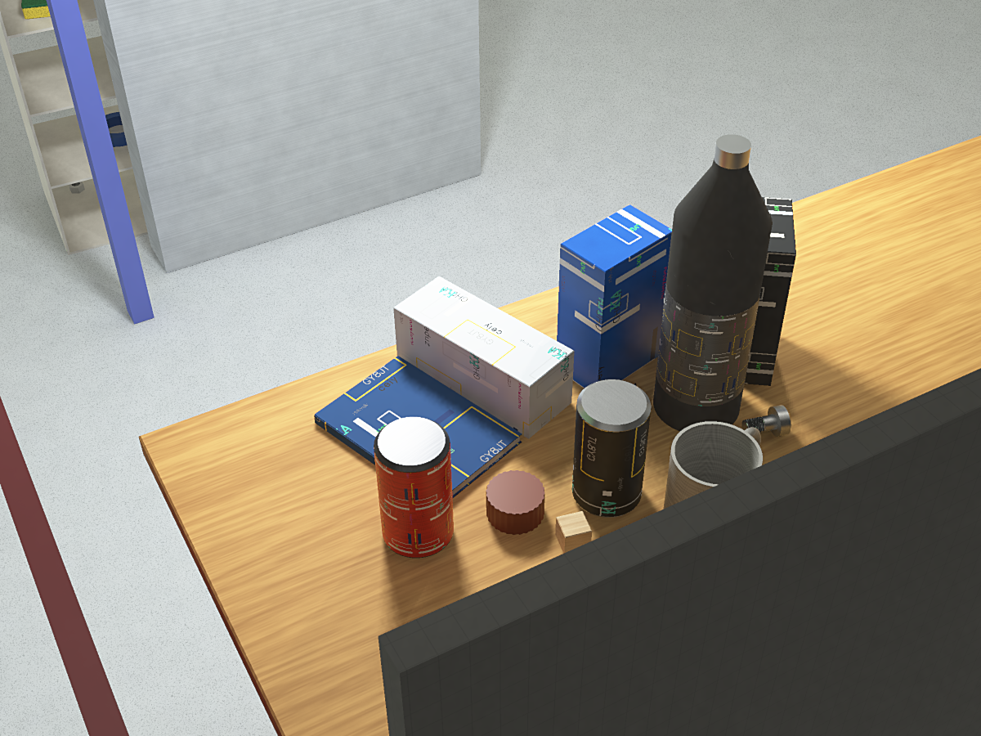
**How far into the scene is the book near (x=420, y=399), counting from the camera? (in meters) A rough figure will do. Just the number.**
1.3

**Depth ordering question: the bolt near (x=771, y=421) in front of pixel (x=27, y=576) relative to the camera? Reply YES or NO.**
YES.

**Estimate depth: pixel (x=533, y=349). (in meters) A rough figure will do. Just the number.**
1.2

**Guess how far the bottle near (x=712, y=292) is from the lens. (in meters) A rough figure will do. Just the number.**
1.1

